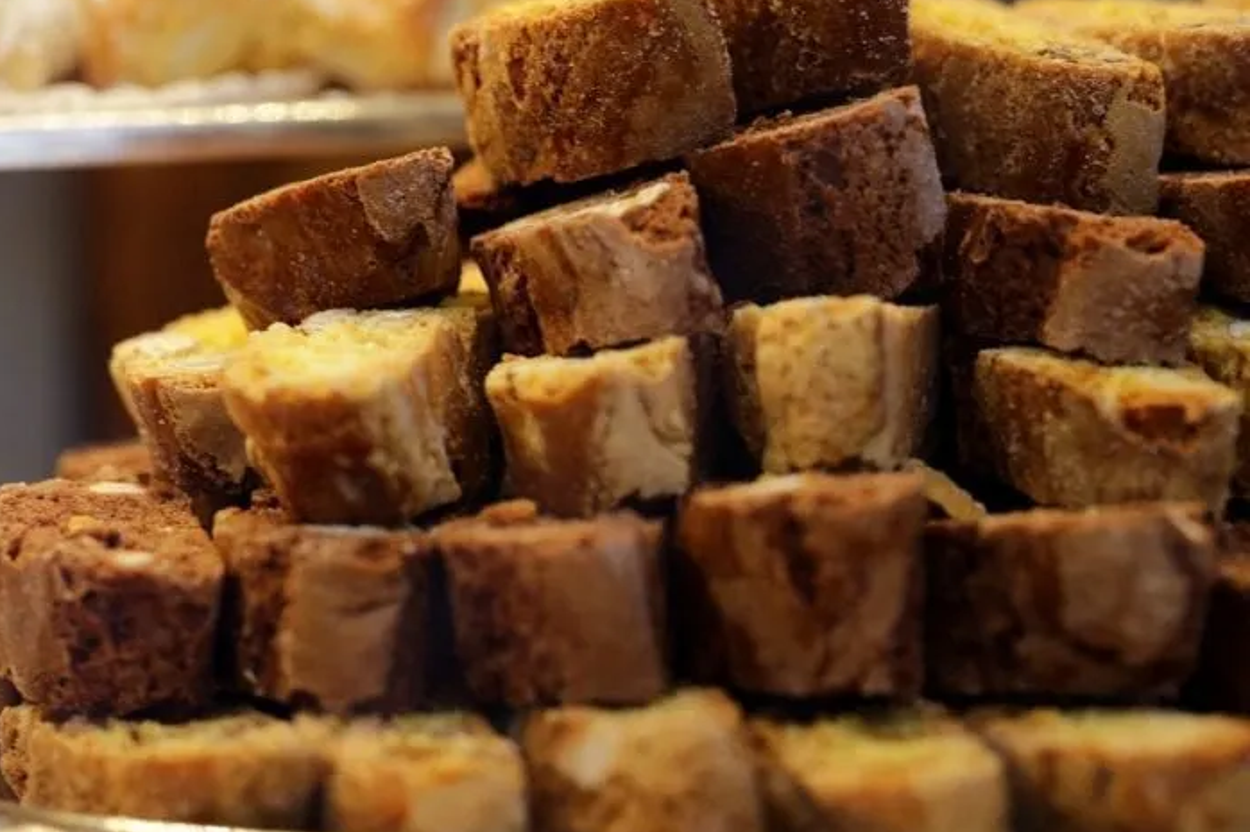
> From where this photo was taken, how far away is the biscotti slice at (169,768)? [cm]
35.8 cm
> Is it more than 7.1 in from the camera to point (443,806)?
yes
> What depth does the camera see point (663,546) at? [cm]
36.8 cm
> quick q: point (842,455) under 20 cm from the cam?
no
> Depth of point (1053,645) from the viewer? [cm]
36.0 cm
